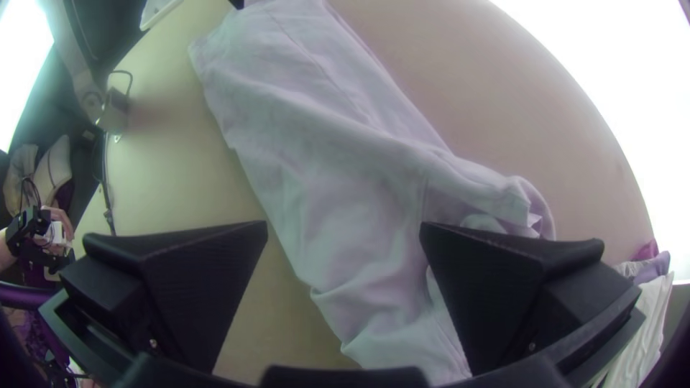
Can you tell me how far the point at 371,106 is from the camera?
0.217 m

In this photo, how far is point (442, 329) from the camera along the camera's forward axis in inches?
6.08

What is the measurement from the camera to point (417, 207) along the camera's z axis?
190 millimetres

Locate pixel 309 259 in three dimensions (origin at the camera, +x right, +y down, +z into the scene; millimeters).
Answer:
(-32, 83, 203)

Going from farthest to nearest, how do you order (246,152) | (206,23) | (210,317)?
(206,23) > (246,152) > (210,317)

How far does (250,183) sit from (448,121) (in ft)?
0.750

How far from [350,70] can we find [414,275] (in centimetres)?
19.7

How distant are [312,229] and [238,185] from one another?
0.370 feet

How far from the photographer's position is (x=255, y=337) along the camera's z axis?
21.1 centimetres

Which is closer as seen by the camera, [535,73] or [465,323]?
[465,323]

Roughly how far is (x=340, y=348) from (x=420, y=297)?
0.107m

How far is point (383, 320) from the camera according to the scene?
166mm

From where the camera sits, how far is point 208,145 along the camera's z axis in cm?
28.5

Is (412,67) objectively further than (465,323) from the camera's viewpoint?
Yes

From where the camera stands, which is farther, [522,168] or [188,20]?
[188,20]

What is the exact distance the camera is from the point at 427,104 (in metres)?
0.261

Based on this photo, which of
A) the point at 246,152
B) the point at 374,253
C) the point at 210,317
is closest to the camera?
the point at 210,317

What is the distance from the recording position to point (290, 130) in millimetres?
227

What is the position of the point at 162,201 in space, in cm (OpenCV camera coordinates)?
(-25.5, 5.1, 27.2)

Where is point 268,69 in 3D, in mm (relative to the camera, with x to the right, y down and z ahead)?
(-86, -106, 250)

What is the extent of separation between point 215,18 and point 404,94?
397 mm

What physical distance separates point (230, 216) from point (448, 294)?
0.244 m

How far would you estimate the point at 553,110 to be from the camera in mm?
239
